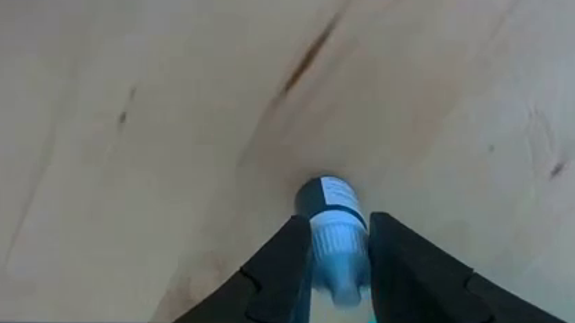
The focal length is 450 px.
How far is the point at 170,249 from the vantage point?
133 millimetres

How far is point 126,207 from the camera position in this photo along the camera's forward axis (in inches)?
5.00

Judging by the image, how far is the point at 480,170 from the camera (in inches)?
5.36

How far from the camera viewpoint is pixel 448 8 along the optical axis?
0.119m

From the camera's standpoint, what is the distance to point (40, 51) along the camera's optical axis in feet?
0.365

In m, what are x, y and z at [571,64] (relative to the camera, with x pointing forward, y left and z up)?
(0.128, -0.082, 0.028)

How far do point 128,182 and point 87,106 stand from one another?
0.92 inches

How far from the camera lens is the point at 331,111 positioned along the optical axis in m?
0.125

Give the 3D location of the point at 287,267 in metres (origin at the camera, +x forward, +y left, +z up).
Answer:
(0.076, 0.000, -0.018)

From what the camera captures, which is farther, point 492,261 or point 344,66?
point 492,261

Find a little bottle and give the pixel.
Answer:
[337, 238]

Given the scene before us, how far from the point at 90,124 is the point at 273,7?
0.058 m

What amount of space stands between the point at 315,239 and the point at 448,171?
0.056m

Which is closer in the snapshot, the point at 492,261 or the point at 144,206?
the point at 144,206

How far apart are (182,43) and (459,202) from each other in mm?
95

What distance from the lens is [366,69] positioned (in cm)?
12.2

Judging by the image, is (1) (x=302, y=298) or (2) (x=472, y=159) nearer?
(1) (x=302, y=298)

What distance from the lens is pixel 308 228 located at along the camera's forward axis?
0.095 meters
